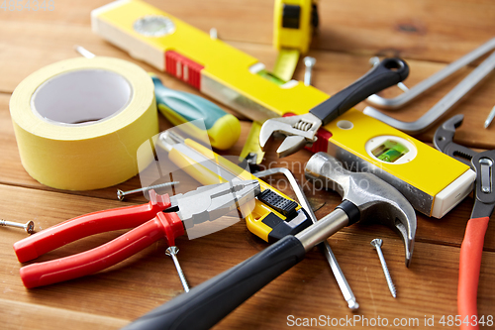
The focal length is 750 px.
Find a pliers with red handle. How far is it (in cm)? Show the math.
Pixel: (133, 240)
Endpoints: (20, 272), (257, 184)
Size in pixels = sqrt((257 - 20)**2 + (272 - 184)**2) = 253 px
True size ~ 17.6 cm
Depth = focal length * true size / size in pixels = 750 * 17.6 / 253 = 52.2 cm
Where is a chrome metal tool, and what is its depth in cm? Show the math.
Pixel: (331, 108)
Endpoints: (261, 146), (406, 64)
Size in pixels = sqrt((406 - 261)**2 + (146 - 64)**2) = 167 px
True size ~ 13.4 cm
Depth = focal length * true size / size in pixels = 750 * 13.4 / 167 = 60.2 cm
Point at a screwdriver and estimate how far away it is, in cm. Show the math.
Pixel: (191, 111)
Endpoints: (74, 46), (237, 139)
Size in pixels = sqrt((237 - 74)**2 + (139 - 46)**2) = 188 px
True size ~ 15.4 cm
Depth = focal length * true size / size in pixels = 750 * 15.4 / 188 = 61.4 cm
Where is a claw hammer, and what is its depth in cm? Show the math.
Pixel: (286, 250)
Endpoints: (126, 329), (393, 188)
Size in pixels = sqrt((393 - 126)**2 + (329 - 188)**2) = 302 px
True size ~ 19.9 cm
Depth = focal length * true size / size in pixels = 750 * 19.9 / 302 = 49.4 cm
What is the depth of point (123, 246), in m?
0.511
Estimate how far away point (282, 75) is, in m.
0.705
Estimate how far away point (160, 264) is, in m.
0.528
